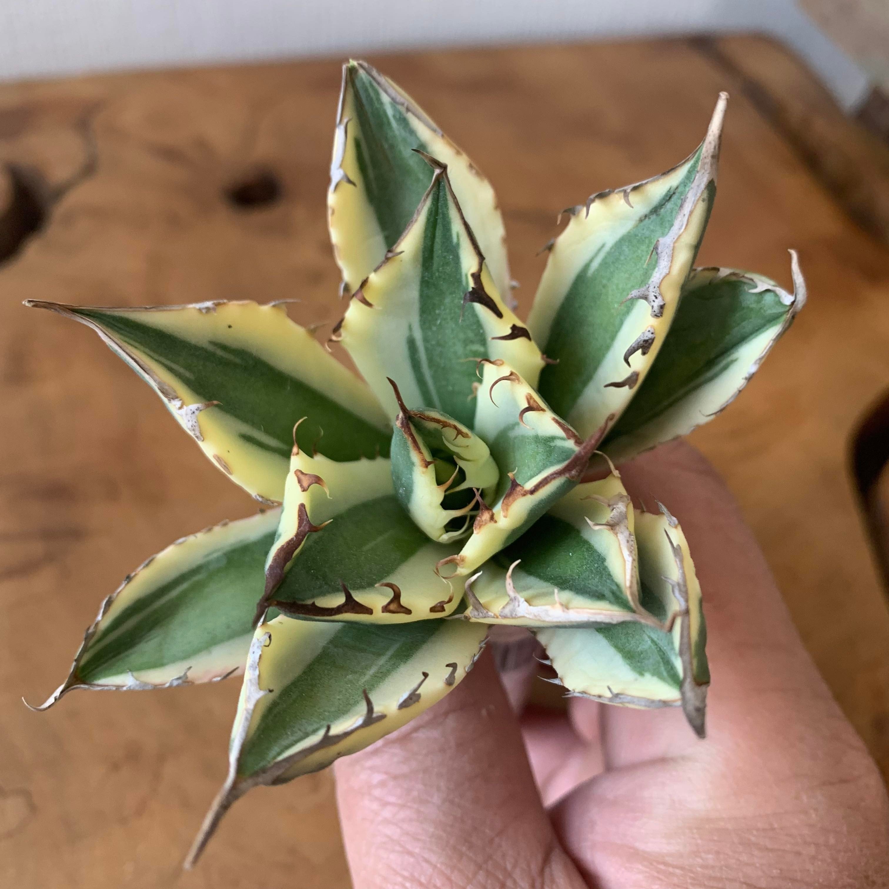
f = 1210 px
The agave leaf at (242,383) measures two centimetres across.
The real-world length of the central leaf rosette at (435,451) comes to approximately ten centimetres.
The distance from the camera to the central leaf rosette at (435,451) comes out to fourteen centimetres.
